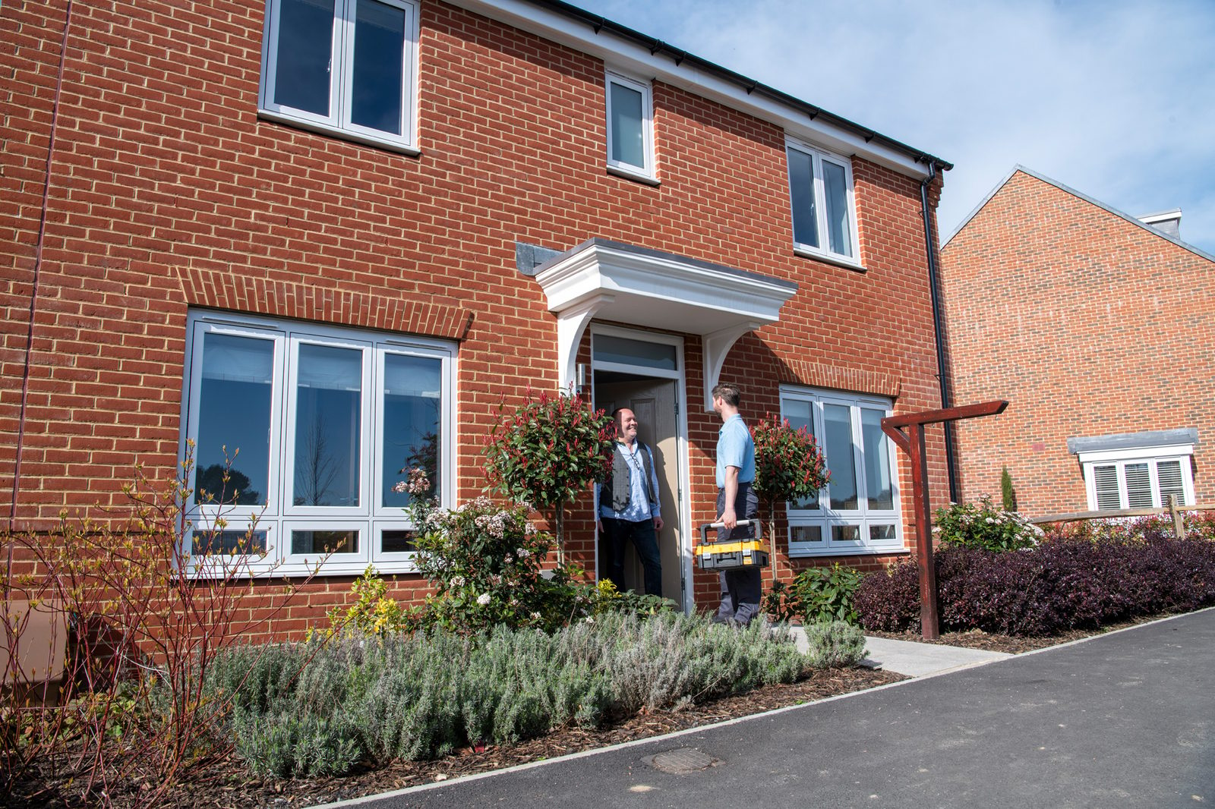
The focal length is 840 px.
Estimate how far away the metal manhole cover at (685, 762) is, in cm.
385.7
